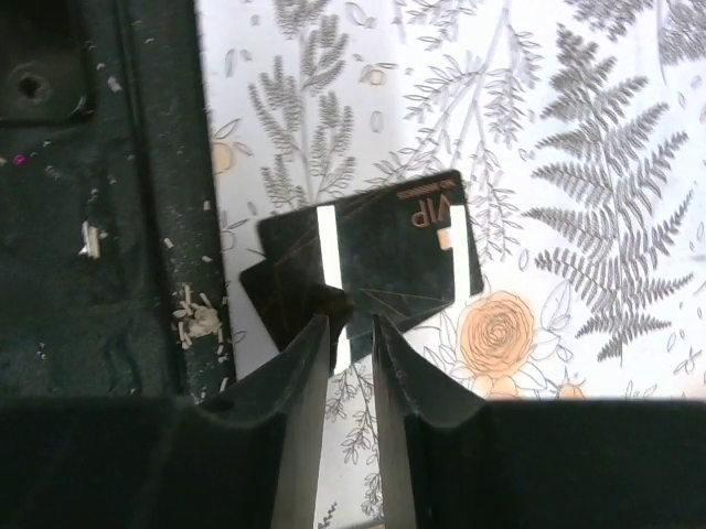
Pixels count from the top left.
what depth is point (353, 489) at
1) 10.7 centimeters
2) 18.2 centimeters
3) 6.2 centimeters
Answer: 2) 18.2 centimeters
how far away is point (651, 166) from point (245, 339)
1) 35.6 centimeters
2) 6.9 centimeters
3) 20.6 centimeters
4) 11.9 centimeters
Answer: 3) 20.6 centimeters
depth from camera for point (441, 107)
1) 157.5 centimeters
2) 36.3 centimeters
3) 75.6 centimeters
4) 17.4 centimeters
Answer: 4) 17.4 centimeters
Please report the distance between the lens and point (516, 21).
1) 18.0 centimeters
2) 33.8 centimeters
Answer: 1) 18.0 centimeters
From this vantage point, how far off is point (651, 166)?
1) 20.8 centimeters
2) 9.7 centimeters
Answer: 1) 20.8 centimeters
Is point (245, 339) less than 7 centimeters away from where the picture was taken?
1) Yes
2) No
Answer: 2) No
